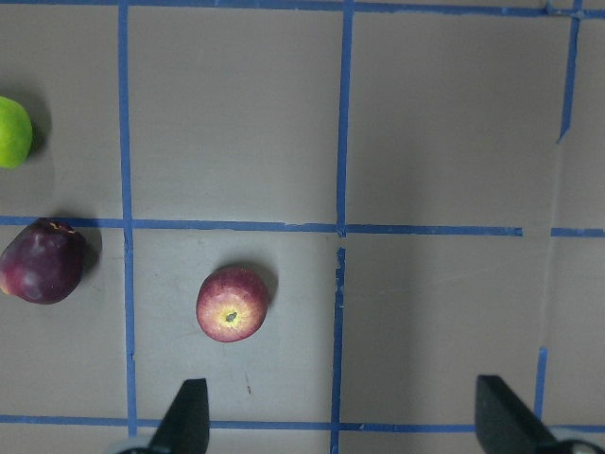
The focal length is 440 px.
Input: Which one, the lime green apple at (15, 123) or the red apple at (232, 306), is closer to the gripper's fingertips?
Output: red apple
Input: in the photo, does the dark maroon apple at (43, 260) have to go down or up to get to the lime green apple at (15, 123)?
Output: up
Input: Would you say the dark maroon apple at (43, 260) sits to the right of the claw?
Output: No.
